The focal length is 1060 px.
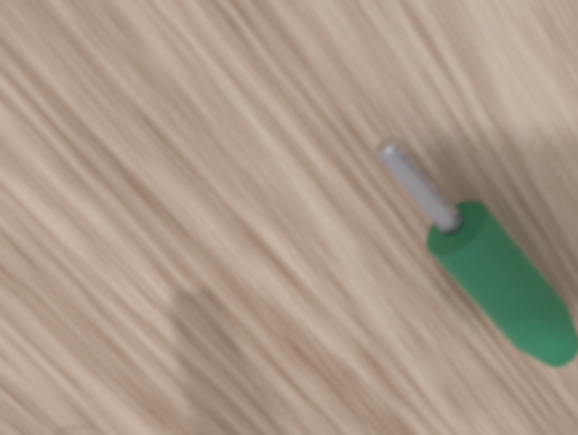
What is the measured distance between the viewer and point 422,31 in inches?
5.55

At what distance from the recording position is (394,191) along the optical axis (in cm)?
15.7

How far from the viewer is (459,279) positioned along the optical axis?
0.155m

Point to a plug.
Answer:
(487, 264)

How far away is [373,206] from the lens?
0.521 ft

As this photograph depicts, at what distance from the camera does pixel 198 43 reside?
5.62 inches

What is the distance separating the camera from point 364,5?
139mm

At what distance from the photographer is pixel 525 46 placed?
142mm

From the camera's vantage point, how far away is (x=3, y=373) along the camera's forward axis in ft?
0.595
